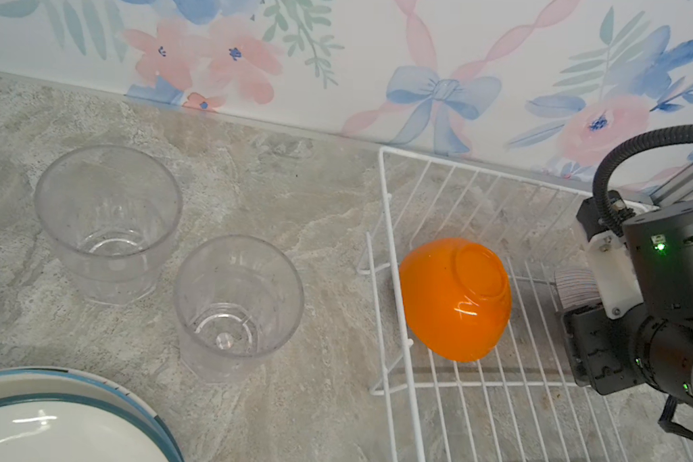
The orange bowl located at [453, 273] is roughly ten centimetres across.
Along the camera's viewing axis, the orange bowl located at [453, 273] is forty centimetres out.
